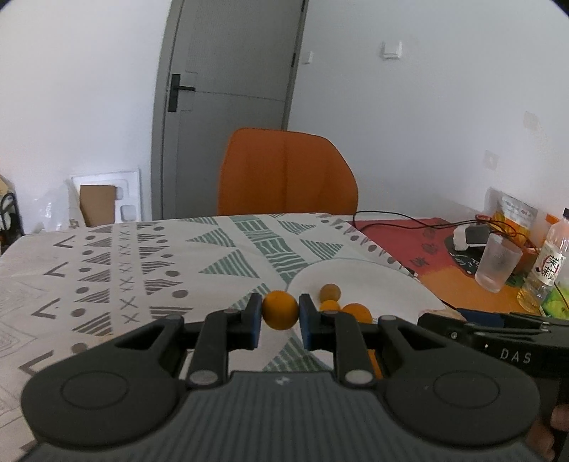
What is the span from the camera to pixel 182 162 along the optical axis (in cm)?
148.9

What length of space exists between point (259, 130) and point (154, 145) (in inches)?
36.97

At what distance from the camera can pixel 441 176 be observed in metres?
0.793

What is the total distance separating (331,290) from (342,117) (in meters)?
1.163

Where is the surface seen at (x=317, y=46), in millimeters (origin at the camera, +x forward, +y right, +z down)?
(1283, 211, -1158)

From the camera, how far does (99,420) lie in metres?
0.036

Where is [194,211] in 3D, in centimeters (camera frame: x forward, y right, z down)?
(165.3, -57.2, -16.9)

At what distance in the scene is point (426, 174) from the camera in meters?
0.852

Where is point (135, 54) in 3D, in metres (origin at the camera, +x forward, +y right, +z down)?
(1.047, -0.825, -1.026)

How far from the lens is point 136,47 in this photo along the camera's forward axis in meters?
1.022

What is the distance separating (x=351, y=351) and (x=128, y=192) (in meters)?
1.647

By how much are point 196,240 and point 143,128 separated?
50.39 inches

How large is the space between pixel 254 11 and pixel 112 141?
1.178 meters

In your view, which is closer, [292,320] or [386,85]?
[292,320]

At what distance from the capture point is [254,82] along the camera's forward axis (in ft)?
4.748

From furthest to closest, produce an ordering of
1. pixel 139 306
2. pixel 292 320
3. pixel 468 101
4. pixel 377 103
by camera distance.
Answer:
pixel 377 103 → pixel 468 101 → pixel 139 306 → pixel 292 320

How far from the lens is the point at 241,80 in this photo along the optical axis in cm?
140.4

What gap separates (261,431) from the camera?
0.042 meters

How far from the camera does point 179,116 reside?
53.05 inches

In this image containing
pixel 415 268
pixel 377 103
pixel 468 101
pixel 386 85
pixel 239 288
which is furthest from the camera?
pixel 377 103

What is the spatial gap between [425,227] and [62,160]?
71.07 inches

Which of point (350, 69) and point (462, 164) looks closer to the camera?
point (462, 164)

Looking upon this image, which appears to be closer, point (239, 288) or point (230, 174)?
point (239, 288)
